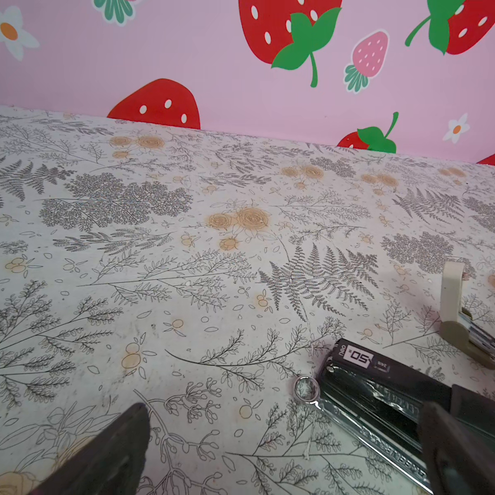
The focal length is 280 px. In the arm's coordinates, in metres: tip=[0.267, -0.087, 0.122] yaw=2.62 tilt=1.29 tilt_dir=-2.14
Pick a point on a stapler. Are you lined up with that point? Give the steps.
Stapler: pixel (461, 332)
Where the gripper would land if lowered vertically: (250, 492)
Error right in the picture ≈ 0.195 m
Error up in the picture ≈ 0.118 m
Picture right, in the arm's axes = (cos(yaw), sin(yaw)) = (cos(2.62), sin(2.62)) = (-0.867, 0.498)
Picture up, in the arm's axes = (-sin(yaw), cos(yaw)) = (-0.498, -0.867)
Move = error right * picture right + error up * picture up = 0.195 * (-0.867, 0.498) + 0.118 * (-0.498, -0.867) = (-0.228, -0.005) m
New position = tip + move = (0.267, -0.087) + (-0.228, -0.005) = (0.039, -0.092) m
Length of the move = sqrt((-0.228)^2 + (-0.005)^2) = 0.228 m
Lined up (within 0.02 m)? 0.228 >= 0.02, so no
